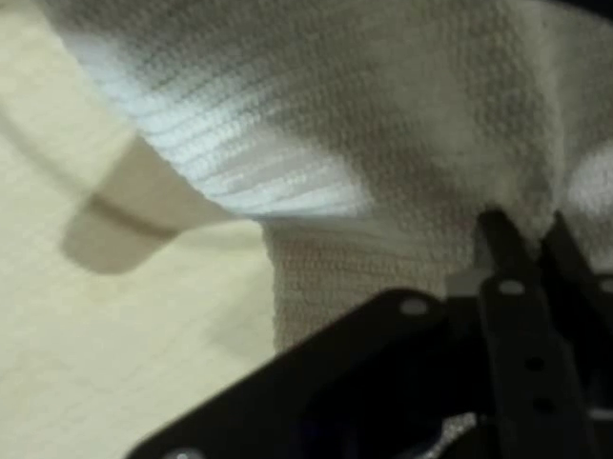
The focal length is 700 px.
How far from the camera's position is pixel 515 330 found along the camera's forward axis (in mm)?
105

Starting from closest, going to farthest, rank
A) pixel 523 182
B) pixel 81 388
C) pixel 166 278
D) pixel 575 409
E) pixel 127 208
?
pixel 575 409
pixel 523 182
pixel 127 208
pixel 166 278
pixel 81 388

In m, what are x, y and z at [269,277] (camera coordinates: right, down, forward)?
(-0.015, 0.020, 0.297)

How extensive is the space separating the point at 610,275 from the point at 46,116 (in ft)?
0.538

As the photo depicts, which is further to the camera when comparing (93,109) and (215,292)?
(215,292)

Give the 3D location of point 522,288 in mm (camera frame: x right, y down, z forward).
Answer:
(39, 11, 123)

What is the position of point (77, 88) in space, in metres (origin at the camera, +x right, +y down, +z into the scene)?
(-0.064, -0.041, 0.208)

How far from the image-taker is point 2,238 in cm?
25.0

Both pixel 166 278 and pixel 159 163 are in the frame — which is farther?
pixel 166 278

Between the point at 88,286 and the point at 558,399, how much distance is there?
22.1 cm

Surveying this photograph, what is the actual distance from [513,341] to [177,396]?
11.08 inches

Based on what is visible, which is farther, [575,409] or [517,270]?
[517,270]

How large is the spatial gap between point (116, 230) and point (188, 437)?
0.570ft

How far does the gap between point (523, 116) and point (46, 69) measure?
0.429 ft

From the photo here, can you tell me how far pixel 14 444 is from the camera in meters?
0.360

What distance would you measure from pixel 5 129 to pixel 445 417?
0.157m

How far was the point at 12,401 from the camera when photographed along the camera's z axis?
1.083ft

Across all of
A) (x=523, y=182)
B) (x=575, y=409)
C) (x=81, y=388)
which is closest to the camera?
(x=575, y=409)

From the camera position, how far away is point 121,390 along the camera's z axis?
343 millimetres

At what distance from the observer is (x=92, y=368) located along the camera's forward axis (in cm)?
32.4

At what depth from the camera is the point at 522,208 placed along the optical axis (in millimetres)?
159

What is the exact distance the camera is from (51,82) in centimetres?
20.5

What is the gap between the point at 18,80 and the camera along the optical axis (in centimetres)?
20.3
